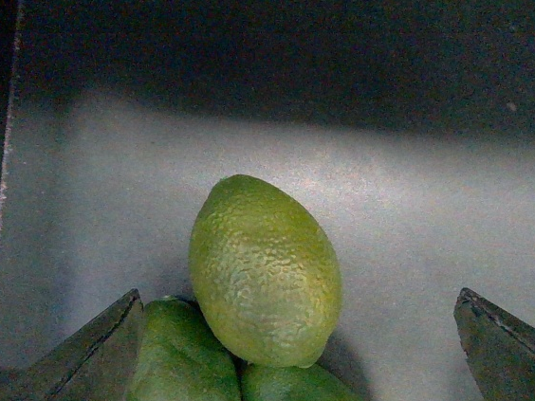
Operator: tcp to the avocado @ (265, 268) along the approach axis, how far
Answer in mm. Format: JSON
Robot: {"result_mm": 35}
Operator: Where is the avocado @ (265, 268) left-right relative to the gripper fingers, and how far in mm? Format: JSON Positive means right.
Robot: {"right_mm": -6}
